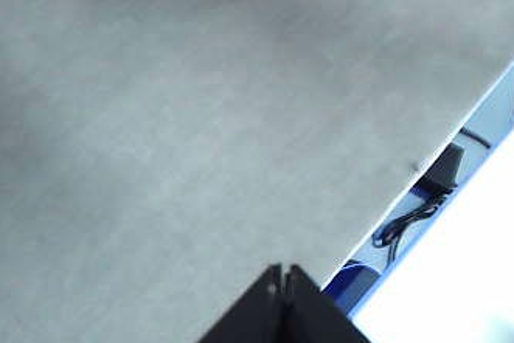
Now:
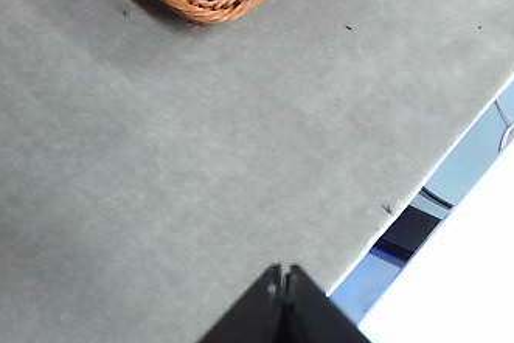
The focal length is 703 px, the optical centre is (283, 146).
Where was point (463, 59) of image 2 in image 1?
out of view
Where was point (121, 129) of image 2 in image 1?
[126, 76]
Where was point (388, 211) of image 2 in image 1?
[415, 168]
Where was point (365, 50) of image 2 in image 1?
out of view
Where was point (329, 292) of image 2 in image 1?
[349, 256]
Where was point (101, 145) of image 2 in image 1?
[104, 94]
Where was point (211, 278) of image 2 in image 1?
[224, 242]
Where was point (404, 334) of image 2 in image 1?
[426, 300]
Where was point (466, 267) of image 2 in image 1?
[494, 228]
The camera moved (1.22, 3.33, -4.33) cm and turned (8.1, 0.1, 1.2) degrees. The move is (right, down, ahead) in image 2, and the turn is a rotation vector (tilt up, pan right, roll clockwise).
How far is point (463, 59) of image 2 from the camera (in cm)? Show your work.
In image 1: out of view, so can't triangulate
Depth ≈ 60.6 cm
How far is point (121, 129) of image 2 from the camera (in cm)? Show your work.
In image 1: (126, 76)
Lens distortion: small
Without the rotation = (126, 76) rotated by (-8.1, -0.1, -1.2) degrees = (125, 179)
Disparity in y = 179 - 129 = 50 px
Pixels from centre = 179 - 146 = 33 px
Depth = (focal length · move down - pixels from centre · move ahead) / disparity = (703 · 3.33 - 33 · (-4.33)) / 50 = (2340.99 - (-142.89)) / 50 = 2483.88 / 50 = 49.7 cm
